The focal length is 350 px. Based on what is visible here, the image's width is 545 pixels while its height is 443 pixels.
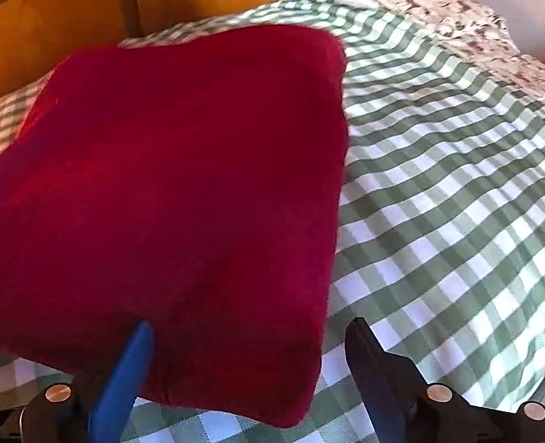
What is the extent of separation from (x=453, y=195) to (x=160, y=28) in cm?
50.6

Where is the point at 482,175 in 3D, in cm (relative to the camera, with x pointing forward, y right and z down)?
(23.6, 16.4, -3.6)

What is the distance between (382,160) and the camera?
24.3 centimetres

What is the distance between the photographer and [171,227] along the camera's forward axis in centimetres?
13.4

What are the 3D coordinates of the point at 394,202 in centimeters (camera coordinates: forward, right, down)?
(21.6, 7.8, -1.3)

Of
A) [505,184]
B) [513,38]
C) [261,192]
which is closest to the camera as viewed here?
[261,192]

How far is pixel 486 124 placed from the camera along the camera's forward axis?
293 millimetres

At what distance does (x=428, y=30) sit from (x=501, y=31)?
0.758 feet

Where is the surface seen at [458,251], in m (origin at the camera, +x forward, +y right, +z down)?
(0.191, 0.113, 0.017)

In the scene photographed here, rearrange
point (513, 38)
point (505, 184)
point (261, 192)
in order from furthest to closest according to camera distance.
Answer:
point (513, 38), point (505, 184), point (261, 192)

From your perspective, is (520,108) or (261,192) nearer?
(261,192)

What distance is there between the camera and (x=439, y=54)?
1.258ft

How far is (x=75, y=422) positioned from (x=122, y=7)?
567mm

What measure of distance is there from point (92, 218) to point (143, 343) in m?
0.061

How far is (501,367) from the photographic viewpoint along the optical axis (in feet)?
0.498

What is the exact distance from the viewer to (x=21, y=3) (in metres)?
0.340

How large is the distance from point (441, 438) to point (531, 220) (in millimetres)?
223

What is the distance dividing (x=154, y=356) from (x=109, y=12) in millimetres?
535

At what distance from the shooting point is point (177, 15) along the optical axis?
490 millimetres

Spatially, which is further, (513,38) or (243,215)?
(513,38)

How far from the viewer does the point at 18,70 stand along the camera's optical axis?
15.89 inches

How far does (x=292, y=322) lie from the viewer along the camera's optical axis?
0.121 metres
